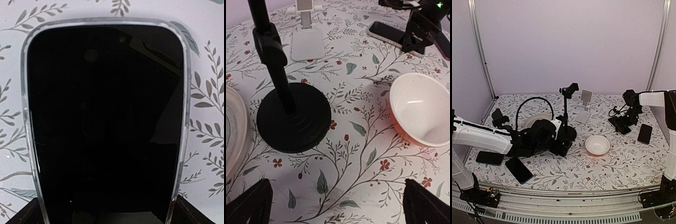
**Question:** Which direction along each gripper axis, and how far, to get the fingertips on the phone at x=104, y=120? A rough figure will do. Say it as you would aloud.
**Answer:** left by one millimetre; up by fifty-one millimetres; forward by twelve millimetres

